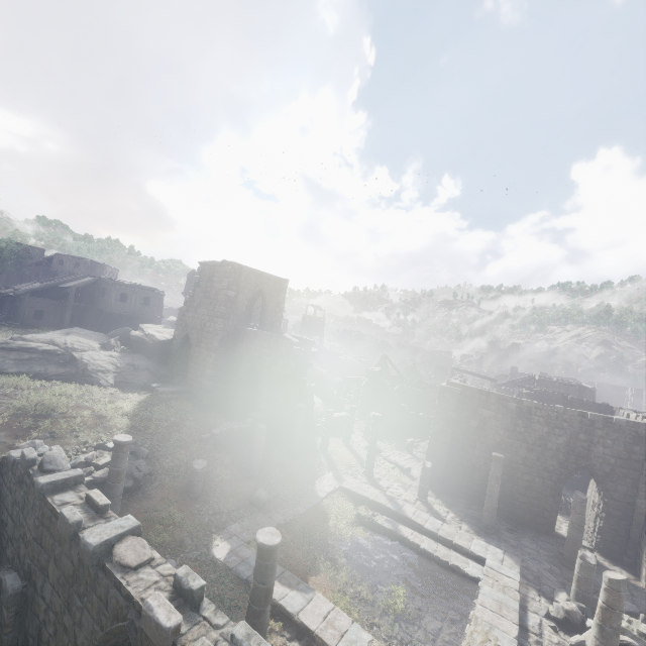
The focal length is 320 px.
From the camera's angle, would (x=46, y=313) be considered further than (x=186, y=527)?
Yes

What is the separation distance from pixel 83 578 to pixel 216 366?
1801 cm

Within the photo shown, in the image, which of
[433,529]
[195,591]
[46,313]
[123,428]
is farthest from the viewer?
[46,313]

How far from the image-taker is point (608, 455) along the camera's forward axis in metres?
16.7

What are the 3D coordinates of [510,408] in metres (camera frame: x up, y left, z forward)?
(-5.05, -11.09, 19.12)

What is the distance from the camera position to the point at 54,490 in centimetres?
683

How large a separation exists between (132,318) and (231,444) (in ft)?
79.2

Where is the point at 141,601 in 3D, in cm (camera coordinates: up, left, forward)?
(-399, 260, 464)

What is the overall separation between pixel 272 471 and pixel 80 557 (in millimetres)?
12794

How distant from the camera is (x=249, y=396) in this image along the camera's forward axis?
26000 millimetres

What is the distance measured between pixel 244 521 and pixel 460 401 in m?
14.4

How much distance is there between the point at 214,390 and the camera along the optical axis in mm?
23234

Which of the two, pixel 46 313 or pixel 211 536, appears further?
pixel 46 313

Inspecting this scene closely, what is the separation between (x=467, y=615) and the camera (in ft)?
37.3

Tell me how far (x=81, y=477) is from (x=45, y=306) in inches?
1256

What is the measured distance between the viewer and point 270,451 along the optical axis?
19266 mm

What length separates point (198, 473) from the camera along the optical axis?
13.8m

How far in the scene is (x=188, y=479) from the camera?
1474 centimetres

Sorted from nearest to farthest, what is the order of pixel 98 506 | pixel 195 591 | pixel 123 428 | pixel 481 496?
pixel 195 591, pixel 98 506, pixel 123 428, pixel 481 496

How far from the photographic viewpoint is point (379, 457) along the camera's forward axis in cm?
2431

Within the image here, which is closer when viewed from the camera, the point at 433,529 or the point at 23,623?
the point at 23,623

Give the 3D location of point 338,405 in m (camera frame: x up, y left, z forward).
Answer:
(-10.38, -1.97, 40.75)

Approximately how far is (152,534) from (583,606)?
1548cm
